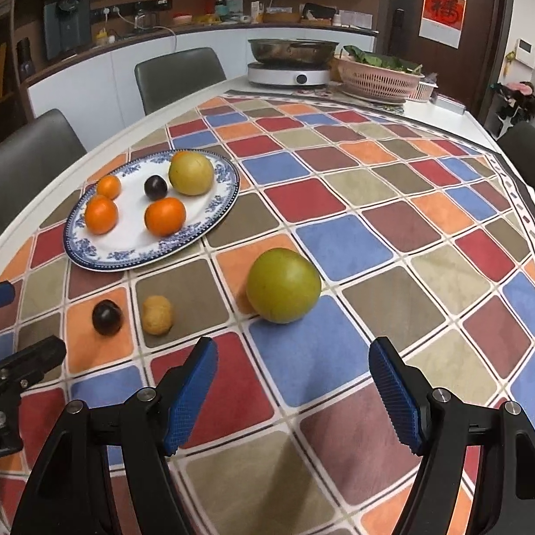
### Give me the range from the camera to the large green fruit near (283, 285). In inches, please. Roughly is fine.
6 in

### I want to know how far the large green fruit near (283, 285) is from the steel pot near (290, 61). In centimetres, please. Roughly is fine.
70 cm

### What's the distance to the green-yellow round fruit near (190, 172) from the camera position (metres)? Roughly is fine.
0.25 m

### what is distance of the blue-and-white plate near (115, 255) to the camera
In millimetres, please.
208 mm

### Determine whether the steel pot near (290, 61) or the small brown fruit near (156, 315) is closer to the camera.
The small brown fruit

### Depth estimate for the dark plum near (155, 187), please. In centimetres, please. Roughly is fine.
26 cm

